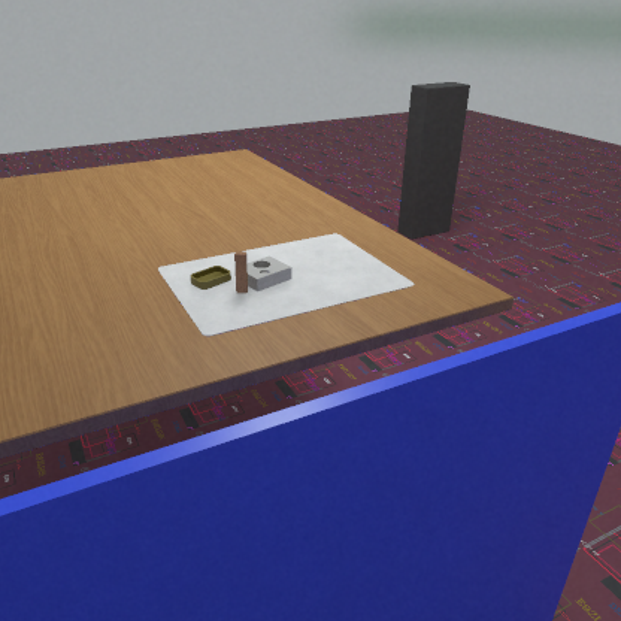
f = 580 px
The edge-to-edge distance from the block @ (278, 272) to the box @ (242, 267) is 1.1 cm.
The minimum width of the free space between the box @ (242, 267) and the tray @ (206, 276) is 4.2 cm.
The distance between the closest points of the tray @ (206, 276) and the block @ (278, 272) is 1.0 cm.
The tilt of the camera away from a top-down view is 61 deg.
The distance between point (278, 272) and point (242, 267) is 8.3 cm.
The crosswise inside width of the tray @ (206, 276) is 4.2 cm.
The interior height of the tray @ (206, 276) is 1.1 cm.
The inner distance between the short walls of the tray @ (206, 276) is 6.5 cm.
